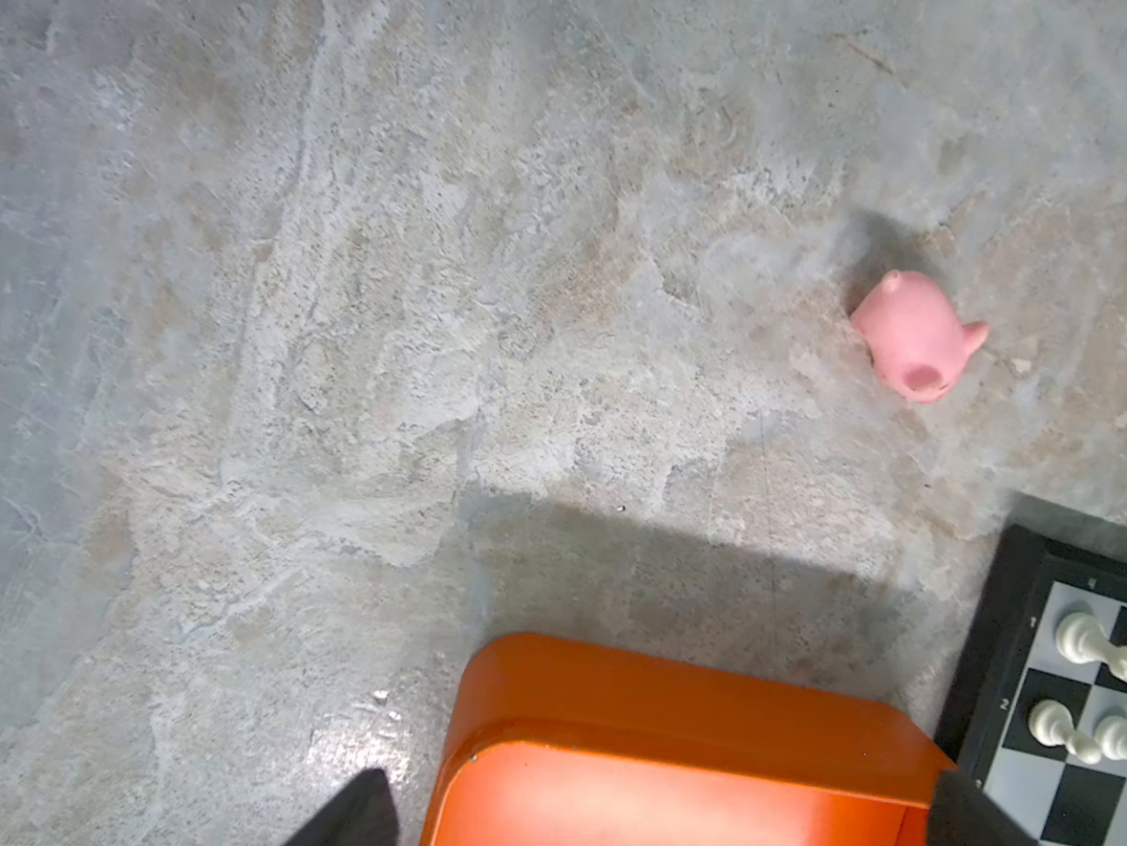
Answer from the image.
If the photo were read like a map with north at the top, which of the pink pig toy or the white pawn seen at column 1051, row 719 would be further north?
=> the pink pig toy
Starting a slow downward pan at the top of the picture, which would a viewer see before the other: the pink pig toy or the white pawn?
=> the pink pig toy
